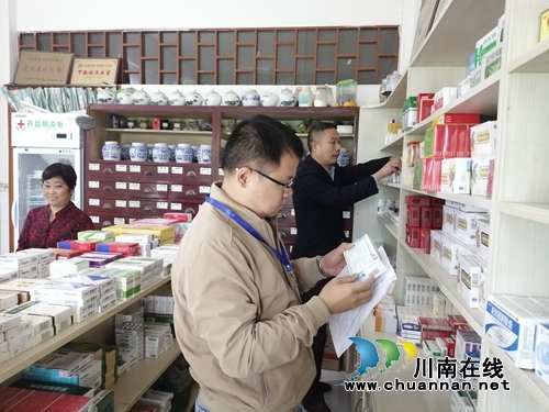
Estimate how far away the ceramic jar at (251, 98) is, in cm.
323.2
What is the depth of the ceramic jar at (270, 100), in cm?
321.1
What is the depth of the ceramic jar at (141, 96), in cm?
336.9
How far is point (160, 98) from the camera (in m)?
3.278
